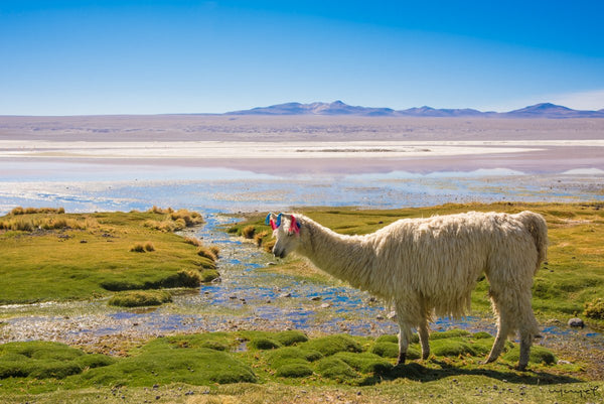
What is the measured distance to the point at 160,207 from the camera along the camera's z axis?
41.5 m

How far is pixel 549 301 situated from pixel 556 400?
864cm

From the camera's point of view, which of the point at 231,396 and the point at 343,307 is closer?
the point at 231,396

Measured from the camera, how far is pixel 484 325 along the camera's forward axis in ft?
47.5

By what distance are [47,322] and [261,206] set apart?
89.5ft

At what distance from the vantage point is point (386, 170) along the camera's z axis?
2827 inches

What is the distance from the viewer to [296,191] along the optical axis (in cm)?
4884

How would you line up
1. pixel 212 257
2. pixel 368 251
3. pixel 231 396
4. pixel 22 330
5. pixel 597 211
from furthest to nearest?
pixel 597 211 → pixel 212 257 → pixel 22 330 → pixel 368 251 → pixel 231 396

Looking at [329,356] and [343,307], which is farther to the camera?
[343,307]

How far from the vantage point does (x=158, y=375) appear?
9680 mm

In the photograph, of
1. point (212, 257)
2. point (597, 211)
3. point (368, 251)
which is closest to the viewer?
point (368, 251)

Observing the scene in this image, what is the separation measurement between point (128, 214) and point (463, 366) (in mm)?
28450

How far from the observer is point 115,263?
20656 mm

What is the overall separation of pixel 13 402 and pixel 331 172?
61.4 metres

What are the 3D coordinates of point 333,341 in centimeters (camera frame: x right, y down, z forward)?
(72, 315, 1203)

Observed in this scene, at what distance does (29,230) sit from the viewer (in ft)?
88.6

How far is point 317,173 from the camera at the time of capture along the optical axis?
220ft

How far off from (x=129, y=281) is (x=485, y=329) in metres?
12.0

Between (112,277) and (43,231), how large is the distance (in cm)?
996

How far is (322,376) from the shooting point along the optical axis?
10.1 m

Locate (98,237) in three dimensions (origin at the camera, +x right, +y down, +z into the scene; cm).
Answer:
(-1003, 173, 2606)

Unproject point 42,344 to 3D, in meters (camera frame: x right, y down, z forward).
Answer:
(-5.54, 3.03, 11.33)
